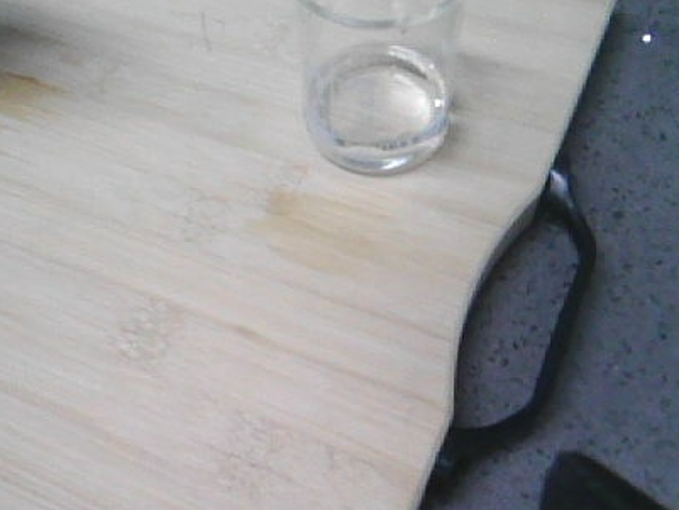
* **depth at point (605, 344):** 23.8 centimeters.
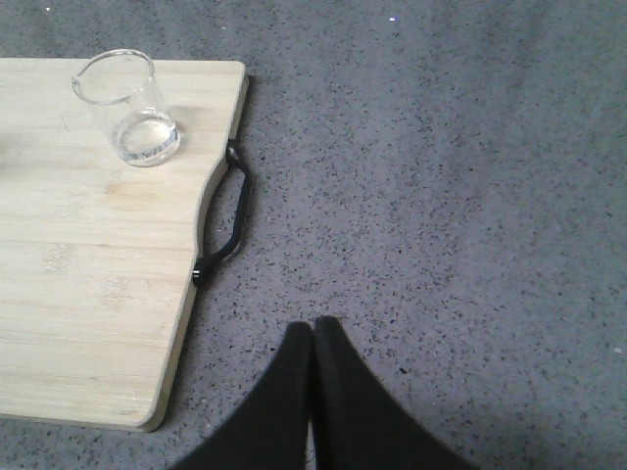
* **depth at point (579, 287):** 27.9 centimeters.
